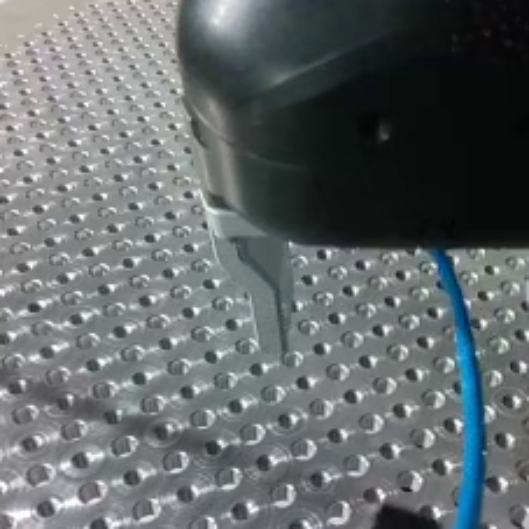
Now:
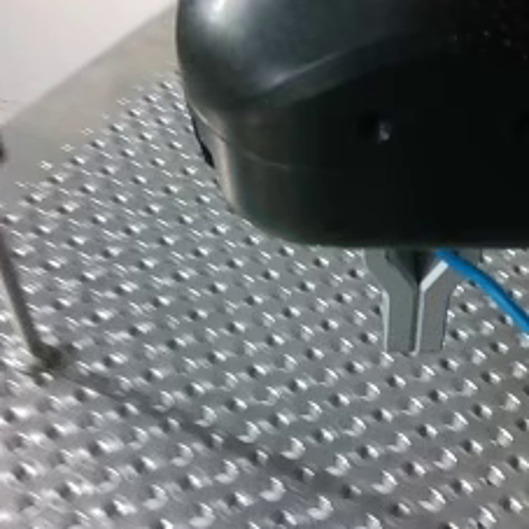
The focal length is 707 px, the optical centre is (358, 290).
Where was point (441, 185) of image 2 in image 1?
on the gripper
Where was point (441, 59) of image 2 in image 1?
on the gripper
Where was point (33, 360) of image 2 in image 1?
out of view
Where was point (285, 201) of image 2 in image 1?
on the gripper
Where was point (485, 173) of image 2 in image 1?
on the gripper
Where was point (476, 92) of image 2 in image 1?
on the gripper
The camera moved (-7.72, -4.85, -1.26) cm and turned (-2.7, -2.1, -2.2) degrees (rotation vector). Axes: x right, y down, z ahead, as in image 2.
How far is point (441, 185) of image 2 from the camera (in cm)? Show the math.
Same point in image 1: it moves with the camera, so can't triangulate
Depth by eye ≈ 8.7 cm
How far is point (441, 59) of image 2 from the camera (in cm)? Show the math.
Same point in image 1: it moves with the camera, so can't triangulate
Depth by eye ≈ 7.4 cm
